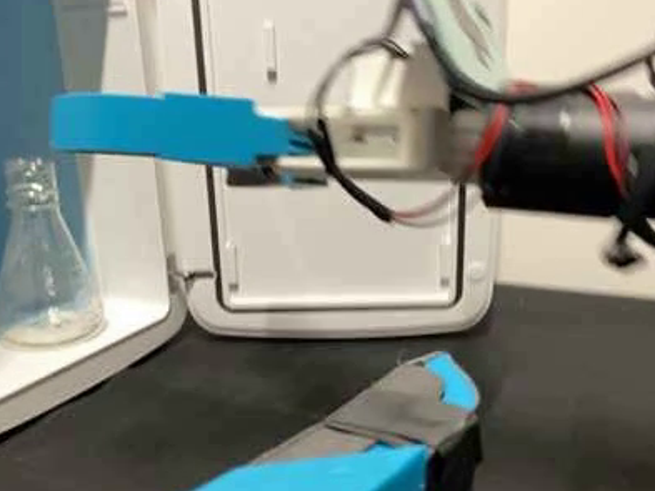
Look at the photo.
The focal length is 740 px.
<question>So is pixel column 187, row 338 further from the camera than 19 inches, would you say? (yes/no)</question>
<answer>yes</answer>
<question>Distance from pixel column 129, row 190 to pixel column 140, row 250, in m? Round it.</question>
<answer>~0.05 meters</answer>
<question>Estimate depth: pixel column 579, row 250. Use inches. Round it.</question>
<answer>~29 inches</answer>
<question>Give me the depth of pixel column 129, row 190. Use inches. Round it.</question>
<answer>~25 inches</answer>
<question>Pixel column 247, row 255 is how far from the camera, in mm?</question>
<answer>~640 millimeters</answer>
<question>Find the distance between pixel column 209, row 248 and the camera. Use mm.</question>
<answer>~638 millimeters</answer>
